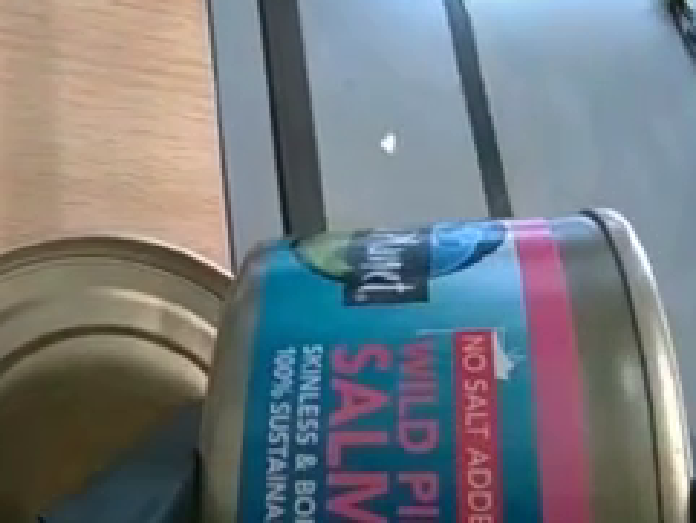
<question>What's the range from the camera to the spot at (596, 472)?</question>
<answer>8.0cm</answer>
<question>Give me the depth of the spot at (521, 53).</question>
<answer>221.7cm</answer>
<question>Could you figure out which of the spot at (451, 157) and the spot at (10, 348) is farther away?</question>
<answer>the spot at (451, 157)</answer>
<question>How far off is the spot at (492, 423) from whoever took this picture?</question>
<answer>8.2cm</answer>
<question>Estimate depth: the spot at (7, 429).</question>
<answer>13.6cm</answer>
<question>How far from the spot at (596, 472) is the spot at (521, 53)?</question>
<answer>223.0cm</answer>
